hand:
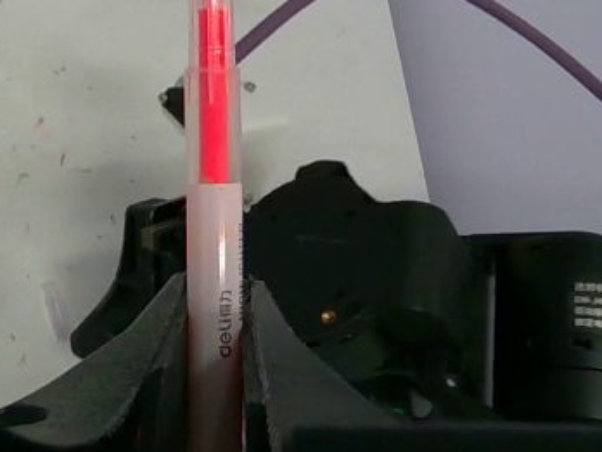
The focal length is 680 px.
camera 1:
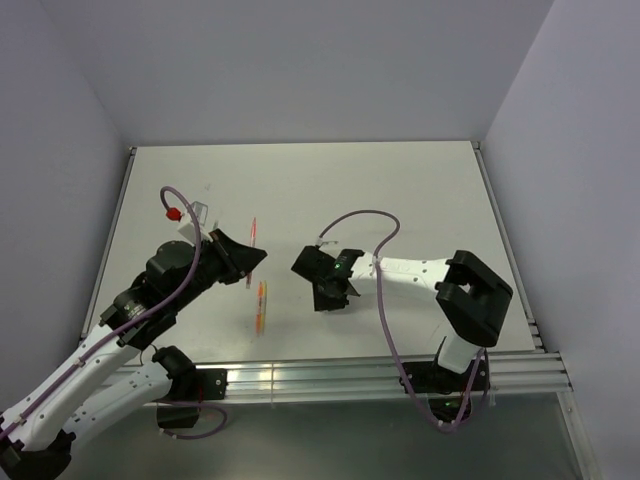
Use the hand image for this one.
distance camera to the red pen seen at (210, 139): 11.6cm.
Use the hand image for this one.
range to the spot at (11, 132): 39.2cm.
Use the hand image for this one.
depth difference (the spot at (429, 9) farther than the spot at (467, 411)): 58.9cm.
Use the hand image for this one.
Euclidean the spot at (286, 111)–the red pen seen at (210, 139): 50.7cm.
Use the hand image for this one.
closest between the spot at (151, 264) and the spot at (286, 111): The spot at (151, 264).
